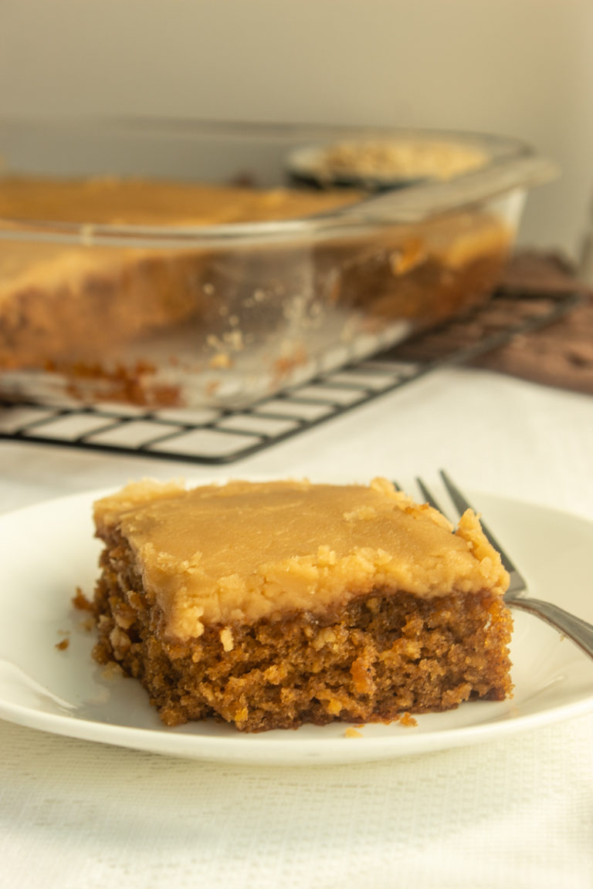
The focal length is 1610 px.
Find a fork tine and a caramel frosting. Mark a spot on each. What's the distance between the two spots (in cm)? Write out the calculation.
Fork tine: pixel (486, 529), depth ~ 36.1 cm
Caramel frosting: pixel (289, 549), depth ~ 30.8 cm
Gap across the image ~ 4.4 cm
Depth gap = 36.1 - 30.8 = 5.3 cm
Total distance = sqrt(gap across the image**2 + depth gap**2) = sqrt(4.4**2 + 5.3**2) = 6.9 cm
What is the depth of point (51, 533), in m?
0.364
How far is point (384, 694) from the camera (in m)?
0.311
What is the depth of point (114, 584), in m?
0.333
